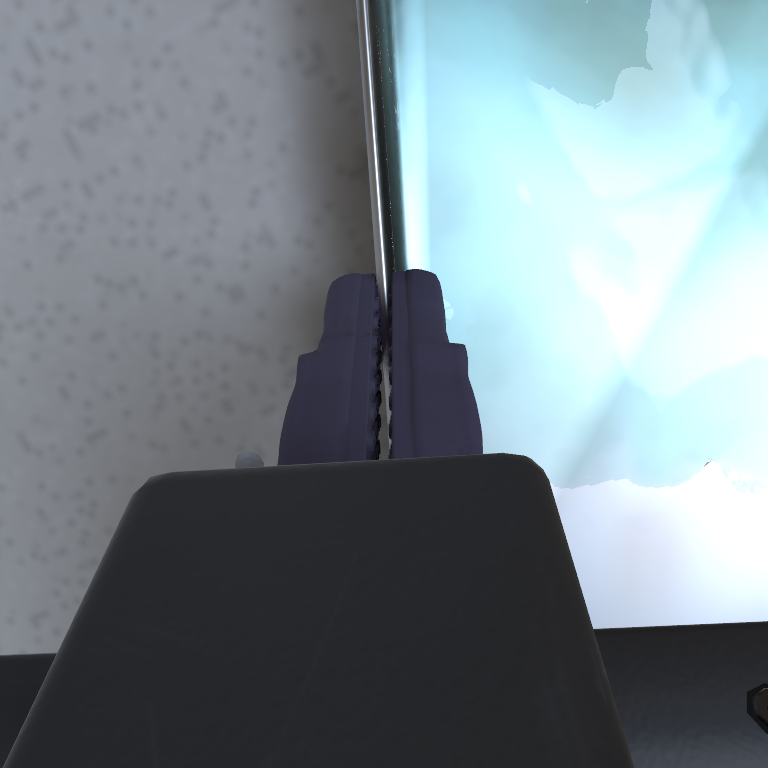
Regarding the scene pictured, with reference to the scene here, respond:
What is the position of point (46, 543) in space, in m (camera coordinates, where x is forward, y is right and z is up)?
(0.233, -0.115, -0.054)

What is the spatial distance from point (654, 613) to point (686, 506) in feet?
0.103

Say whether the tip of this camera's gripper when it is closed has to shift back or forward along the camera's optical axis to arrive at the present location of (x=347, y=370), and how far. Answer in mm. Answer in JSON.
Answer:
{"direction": "back", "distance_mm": 43}

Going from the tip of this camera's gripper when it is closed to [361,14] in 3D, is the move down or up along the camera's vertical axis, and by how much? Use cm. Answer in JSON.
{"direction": "up", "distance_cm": 5.9}

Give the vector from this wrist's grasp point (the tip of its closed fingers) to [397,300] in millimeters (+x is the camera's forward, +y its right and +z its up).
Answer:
(-19, 2, -2)

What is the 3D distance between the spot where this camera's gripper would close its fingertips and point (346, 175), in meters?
0.057

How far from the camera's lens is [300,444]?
0.350ft

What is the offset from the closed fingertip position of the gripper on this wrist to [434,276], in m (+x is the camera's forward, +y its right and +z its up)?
(-0.009, 0.011, 0.005)

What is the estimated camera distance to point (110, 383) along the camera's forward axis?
220 mm

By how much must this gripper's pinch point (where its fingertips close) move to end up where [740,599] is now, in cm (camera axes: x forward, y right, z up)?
(1.8, 9.6, -7.8)

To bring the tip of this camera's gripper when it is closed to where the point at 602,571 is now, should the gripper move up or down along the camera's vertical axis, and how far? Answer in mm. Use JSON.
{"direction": "down", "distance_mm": 70}

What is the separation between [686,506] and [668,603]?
28 millimetres

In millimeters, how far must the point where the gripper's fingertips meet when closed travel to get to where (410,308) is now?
24

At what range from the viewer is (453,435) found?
0.105m

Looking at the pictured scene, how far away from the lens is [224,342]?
21.6 centimetres

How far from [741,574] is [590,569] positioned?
0.040 meters

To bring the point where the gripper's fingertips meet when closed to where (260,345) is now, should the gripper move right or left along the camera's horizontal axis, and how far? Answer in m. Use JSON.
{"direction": "left", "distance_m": 0.039}

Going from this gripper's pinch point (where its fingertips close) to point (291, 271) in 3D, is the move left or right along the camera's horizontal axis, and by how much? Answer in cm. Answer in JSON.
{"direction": "left", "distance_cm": 2.9}

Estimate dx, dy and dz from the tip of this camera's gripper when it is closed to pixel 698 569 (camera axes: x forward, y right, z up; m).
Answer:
(0.017, 0.084, -0.069)

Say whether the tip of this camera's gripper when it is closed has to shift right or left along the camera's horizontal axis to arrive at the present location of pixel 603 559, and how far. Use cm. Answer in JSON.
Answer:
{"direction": "right", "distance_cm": 5.8}
